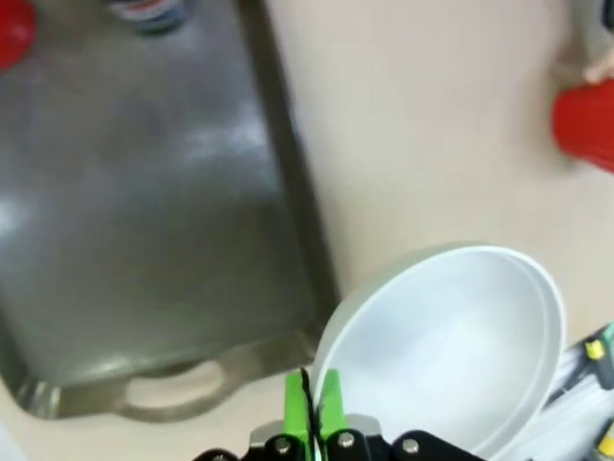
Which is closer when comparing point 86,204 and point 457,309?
point 457,309

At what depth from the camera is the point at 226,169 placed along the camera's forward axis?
0.902 ft

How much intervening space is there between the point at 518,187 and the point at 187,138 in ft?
0.940

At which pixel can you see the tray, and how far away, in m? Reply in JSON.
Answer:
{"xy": [136, 251], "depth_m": 0.273}

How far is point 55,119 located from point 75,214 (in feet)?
0.217

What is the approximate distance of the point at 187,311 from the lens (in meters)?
0.297

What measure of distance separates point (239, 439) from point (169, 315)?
0.149 metres

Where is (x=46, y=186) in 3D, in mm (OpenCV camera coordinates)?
(-174, -31, 242)

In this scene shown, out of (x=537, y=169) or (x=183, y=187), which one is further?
(x=537, y=169)

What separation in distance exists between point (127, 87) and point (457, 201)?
0.266 m

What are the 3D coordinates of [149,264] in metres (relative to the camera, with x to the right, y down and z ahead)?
(-0.110, 0.024, 0.278)

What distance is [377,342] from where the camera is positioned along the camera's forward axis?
6.76 inches

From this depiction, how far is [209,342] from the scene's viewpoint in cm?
30.8

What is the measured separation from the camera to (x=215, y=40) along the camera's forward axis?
0.818 feet

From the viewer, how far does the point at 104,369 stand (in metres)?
0.292

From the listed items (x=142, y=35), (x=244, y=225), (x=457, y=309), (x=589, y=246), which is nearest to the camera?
(x=457, y=309)

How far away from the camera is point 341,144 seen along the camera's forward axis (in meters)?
0.301

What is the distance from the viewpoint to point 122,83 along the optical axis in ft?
0.781

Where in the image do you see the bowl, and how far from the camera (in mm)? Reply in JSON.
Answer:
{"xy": [452, 345], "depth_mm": 182}
